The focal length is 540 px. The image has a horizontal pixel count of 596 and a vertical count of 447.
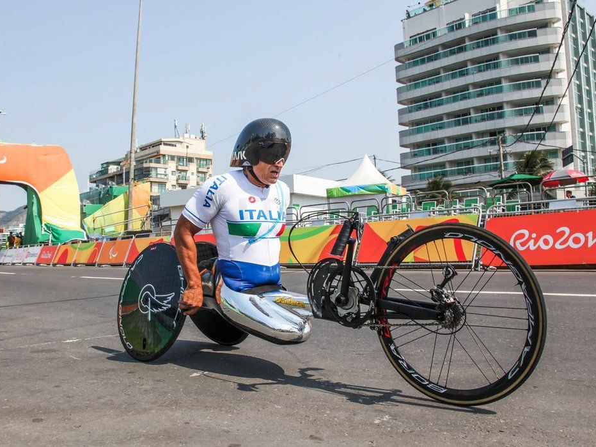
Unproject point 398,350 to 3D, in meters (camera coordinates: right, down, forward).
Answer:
(0.59, 0.75, 3.17)

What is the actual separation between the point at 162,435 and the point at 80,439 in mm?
393

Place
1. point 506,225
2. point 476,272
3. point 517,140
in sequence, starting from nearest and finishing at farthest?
point 476,272, point 506,225, point 517,140

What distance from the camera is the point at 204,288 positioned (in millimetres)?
3841

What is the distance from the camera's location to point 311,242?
47.6 feet

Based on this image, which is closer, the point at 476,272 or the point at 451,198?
the point at 476,272

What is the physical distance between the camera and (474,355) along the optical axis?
3.89 meters

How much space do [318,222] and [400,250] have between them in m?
17.1

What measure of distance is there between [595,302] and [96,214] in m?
33.2

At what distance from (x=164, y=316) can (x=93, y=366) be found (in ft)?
2.37

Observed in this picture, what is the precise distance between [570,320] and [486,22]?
83.6 meters

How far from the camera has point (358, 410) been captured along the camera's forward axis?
114 inches

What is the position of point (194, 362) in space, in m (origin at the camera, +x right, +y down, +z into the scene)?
(-0.81, 1.08, 4.18)

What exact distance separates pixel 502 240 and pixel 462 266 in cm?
78

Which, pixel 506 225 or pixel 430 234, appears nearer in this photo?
pixel 430 234

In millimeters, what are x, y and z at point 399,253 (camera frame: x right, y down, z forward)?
(596, 177, 3137)

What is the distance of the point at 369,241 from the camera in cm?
1364

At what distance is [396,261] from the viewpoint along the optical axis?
10.3 feet

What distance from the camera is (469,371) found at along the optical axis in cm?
345

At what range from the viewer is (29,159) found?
28646 mm

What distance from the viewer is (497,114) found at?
75.9 meters

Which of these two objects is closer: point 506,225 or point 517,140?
point 506,225

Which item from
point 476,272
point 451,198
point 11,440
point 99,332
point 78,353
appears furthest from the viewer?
point 451,198
